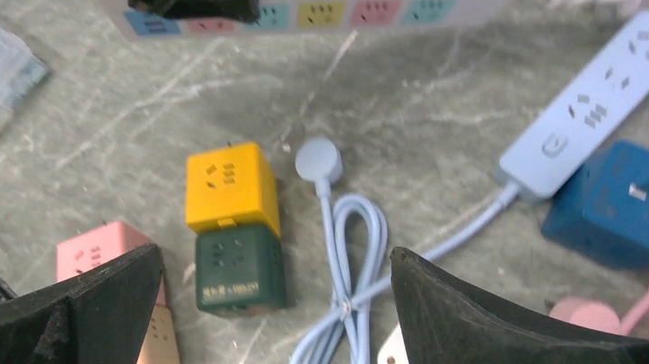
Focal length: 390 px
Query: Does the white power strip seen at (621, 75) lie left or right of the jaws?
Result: right
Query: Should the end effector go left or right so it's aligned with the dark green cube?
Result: left
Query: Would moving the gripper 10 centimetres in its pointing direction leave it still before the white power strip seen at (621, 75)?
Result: yes
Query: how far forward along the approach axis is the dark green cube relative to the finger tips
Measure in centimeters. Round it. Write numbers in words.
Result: five centimetres
